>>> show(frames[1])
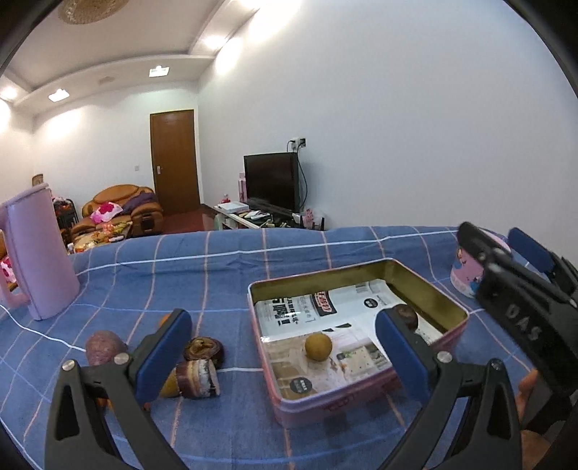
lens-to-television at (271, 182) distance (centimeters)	173.9
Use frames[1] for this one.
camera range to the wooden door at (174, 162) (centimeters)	361.5
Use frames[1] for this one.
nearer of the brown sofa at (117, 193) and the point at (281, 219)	point at (281, 219)
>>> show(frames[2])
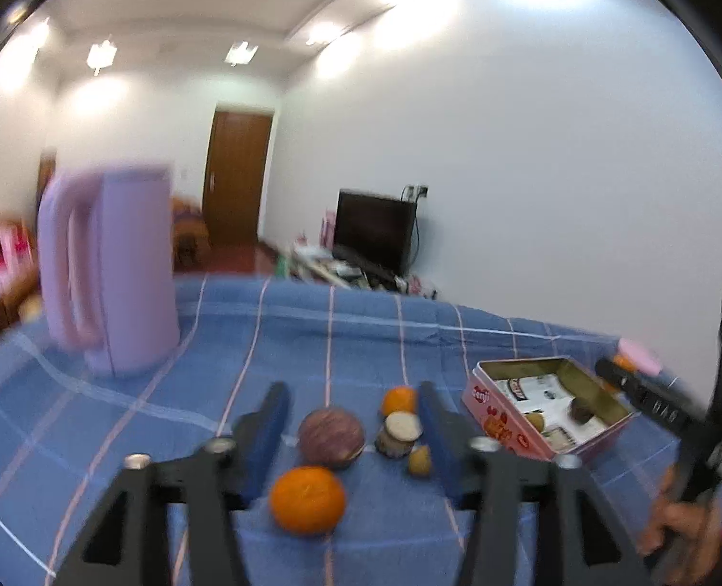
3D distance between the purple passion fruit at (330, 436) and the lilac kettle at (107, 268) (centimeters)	24.6
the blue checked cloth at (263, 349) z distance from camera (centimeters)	32.6
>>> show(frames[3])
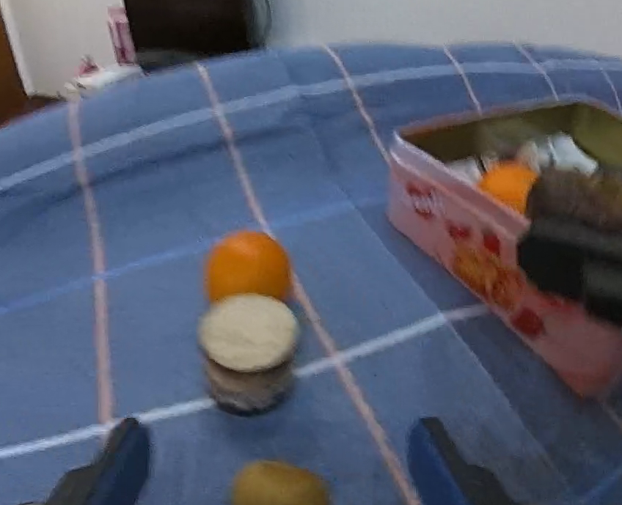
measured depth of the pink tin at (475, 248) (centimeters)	18.2
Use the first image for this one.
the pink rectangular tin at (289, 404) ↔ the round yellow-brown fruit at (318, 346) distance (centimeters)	8.0
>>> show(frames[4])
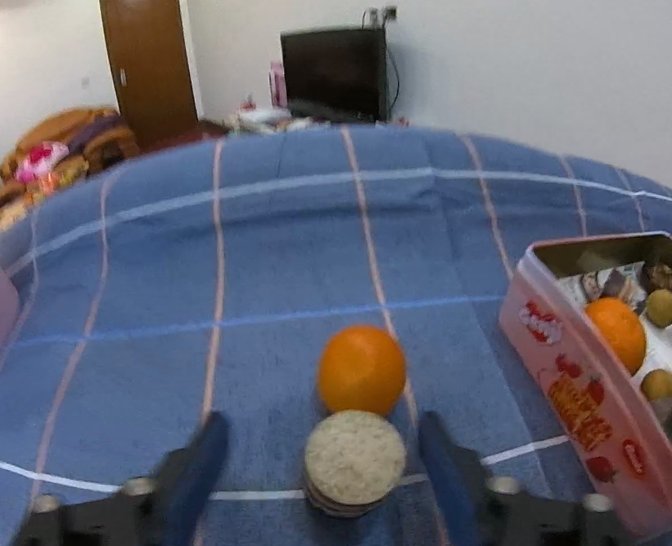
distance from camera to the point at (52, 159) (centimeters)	212.2
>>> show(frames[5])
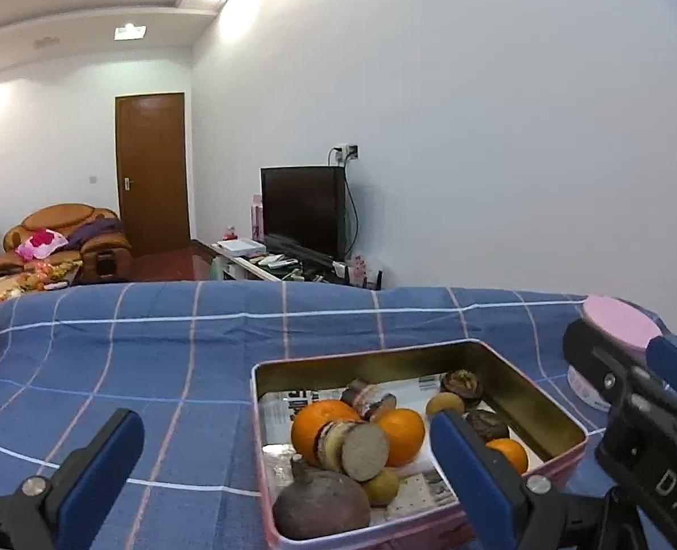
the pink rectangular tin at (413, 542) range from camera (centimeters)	12.4
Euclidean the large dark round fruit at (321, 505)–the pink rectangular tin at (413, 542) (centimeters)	5.0
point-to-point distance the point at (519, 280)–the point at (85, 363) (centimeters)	117.8
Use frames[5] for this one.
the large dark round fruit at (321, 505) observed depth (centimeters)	12.7
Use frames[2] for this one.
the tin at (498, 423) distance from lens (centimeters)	24.1
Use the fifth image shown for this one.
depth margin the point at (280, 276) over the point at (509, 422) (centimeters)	141.8
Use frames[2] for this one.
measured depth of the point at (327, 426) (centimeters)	18.7
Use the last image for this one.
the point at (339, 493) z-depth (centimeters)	13.4
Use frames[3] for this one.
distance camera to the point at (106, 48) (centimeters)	225.2
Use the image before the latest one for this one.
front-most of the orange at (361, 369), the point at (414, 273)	orange at (361, 369)
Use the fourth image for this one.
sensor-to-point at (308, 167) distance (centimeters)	21.8
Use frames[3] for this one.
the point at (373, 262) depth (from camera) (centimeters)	21.1
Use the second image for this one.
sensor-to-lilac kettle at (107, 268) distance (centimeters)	19.5
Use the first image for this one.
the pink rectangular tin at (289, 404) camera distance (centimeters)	11.0
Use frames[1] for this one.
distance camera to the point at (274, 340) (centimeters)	21.8
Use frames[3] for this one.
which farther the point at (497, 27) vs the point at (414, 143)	point at (497, 27)
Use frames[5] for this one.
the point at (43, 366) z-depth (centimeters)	25.7
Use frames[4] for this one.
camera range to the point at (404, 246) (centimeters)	20.8
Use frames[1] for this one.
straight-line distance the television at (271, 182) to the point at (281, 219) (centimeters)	35.0
